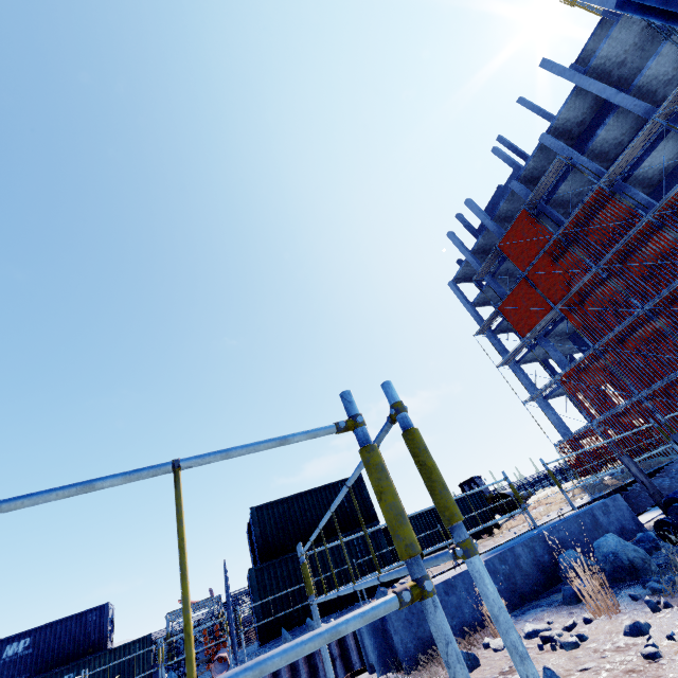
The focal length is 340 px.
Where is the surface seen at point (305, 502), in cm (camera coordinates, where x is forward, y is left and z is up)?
(1727, 170, -834)

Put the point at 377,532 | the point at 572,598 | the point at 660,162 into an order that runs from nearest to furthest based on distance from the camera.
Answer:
the point at 572,598 → the point at 377,532 → the point at 660,162

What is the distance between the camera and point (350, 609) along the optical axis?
1253 centimetres

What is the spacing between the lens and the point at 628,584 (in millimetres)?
3010

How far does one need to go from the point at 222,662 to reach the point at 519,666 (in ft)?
63.1

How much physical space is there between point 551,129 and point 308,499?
109 ft

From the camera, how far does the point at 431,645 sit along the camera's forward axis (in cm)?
332

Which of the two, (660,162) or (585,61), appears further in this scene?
(585,61)

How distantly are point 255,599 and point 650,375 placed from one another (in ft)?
84.5

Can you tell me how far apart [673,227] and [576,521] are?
26.1 metres

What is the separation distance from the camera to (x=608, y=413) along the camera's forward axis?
78.7 feet

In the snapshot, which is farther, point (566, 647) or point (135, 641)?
point (135, 641)

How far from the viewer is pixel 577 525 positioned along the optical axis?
178 inches

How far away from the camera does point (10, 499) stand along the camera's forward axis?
2.73 ft

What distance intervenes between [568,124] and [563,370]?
66.3 ft

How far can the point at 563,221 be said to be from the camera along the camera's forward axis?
27.3 metres

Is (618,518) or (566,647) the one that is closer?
(566,647)

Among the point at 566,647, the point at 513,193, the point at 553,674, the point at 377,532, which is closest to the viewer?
the point at 553,674

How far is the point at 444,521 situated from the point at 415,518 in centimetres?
2037

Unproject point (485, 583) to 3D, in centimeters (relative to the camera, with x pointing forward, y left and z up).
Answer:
(101, -44, -73)

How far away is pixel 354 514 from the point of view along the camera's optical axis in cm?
1741

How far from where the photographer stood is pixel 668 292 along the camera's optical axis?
20.3m

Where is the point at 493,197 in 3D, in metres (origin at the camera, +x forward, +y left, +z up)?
(42.56, -19.35, 17.76)
